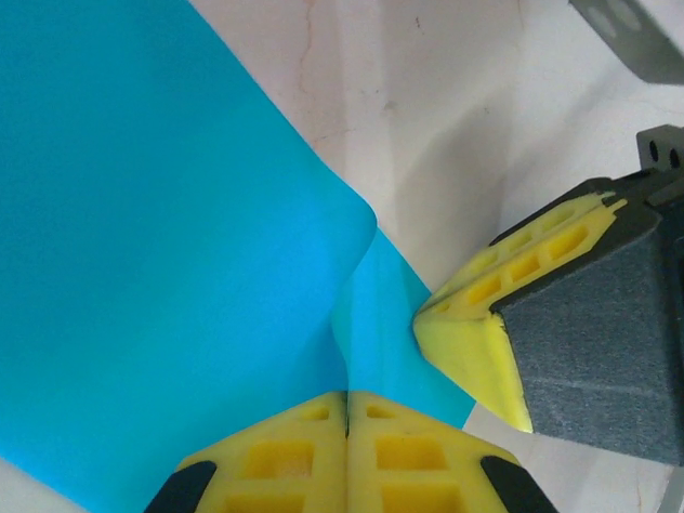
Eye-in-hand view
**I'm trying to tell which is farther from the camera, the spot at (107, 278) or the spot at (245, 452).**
spot at (107, 278)

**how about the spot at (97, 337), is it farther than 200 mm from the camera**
No.

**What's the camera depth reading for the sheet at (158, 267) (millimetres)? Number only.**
100

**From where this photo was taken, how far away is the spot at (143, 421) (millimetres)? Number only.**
95

